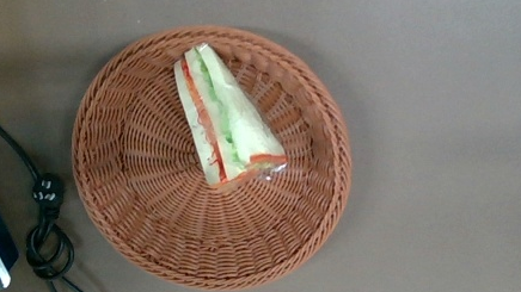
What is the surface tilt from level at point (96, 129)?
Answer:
about 56 deg
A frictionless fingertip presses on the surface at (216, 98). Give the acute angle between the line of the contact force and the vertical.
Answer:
about 41 deg
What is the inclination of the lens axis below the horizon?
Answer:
about 72 deg
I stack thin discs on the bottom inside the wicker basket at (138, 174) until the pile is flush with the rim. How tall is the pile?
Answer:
about 4.5 centimetres
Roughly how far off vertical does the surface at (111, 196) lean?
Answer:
about 27 deg
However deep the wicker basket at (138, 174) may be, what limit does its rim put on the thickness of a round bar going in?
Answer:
about 27.0 centimetres
